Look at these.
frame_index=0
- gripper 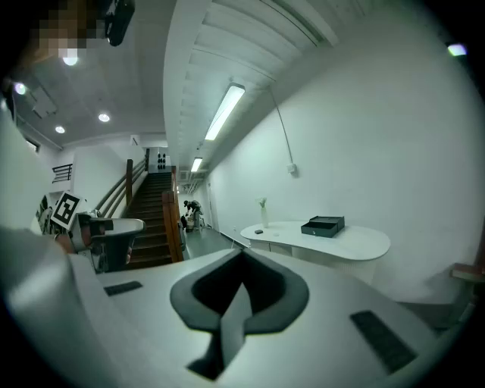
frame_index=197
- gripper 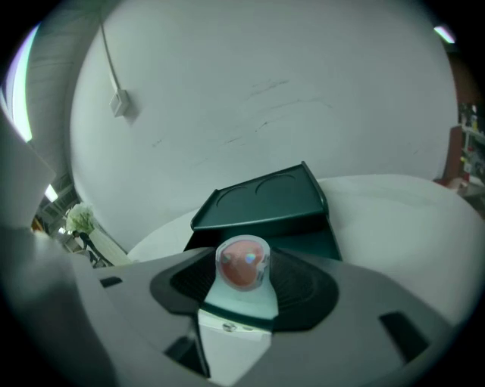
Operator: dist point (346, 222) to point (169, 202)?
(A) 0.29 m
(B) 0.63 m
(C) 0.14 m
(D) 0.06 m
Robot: (B)
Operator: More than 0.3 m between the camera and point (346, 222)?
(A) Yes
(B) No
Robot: (B)
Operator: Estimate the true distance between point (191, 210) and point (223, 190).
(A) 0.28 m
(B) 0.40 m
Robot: (A)
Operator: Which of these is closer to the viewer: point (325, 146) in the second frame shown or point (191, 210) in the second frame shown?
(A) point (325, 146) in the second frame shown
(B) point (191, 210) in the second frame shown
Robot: (A)
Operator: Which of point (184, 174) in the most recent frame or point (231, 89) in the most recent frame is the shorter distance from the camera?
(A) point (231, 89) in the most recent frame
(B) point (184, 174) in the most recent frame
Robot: (A)
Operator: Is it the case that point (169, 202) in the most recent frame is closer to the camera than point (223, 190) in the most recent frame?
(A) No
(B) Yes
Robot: (A)
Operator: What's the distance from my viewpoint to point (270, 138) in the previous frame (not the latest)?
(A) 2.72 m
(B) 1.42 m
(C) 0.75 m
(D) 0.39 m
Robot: (B)
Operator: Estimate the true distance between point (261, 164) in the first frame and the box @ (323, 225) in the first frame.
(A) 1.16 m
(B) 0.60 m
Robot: (A)
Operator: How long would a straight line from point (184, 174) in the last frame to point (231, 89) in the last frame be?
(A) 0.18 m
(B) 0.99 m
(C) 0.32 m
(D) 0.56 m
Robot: (C)
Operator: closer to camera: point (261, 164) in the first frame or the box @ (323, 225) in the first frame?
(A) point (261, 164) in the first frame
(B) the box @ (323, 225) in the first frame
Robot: (B)
